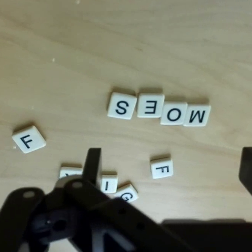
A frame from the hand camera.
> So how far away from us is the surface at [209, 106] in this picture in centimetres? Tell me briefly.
21.5 cm from the camera.
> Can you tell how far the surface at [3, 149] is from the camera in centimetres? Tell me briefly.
21.4 cm from the camera.
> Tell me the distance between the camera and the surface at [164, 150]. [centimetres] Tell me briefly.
It's about 23.6 cm away.
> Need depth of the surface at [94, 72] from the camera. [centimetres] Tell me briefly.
I'd say 18.8 cm.
